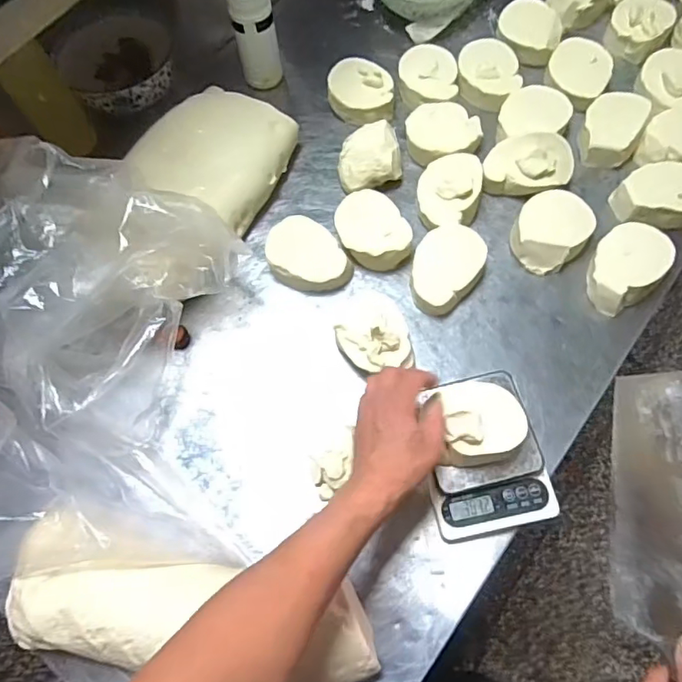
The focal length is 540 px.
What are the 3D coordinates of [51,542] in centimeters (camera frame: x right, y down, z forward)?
(-29.8, 20.8, 55.3)

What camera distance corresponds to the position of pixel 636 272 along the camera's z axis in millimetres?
693

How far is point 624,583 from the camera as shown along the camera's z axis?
1.523 feet

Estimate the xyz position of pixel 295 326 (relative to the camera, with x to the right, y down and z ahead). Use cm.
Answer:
(-6.3, -2.1, 74.4)

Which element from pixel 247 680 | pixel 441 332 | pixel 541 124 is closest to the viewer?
pixel 247 680

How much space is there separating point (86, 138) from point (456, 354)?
651 mm

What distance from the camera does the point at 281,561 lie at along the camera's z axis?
395mm

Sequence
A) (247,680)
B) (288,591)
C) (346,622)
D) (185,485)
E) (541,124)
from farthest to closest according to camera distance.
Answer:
(541,124) > (185,485) > (346,622) > (288,591) > (247,680)

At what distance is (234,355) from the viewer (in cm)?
72.7

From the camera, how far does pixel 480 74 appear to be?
849 millimetres

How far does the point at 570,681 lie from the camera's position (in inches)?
51.46

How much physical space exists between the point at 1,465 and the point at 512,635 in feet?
3.767

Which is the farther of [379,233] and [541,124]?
[541,124]

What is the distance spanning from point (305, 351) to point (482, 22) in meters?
0.677

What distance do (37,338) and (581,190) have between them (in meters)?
0.745

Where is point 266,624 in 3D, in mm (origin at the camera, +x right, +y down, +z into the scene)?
(-49, 188, 357)

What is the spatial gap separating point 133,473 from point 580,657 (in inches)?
48.96

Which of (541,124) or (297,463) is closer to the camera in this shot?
(297,463)

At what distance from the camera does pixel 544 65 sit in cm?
85.5

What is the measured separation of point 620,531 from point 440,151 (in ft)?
1.794

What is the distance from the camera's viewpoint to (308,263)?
2.360 ft

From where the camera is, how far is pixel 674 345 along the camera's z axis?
4.996 ft

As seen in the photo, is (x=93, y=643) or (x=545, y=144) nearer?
(x=93, y=643)
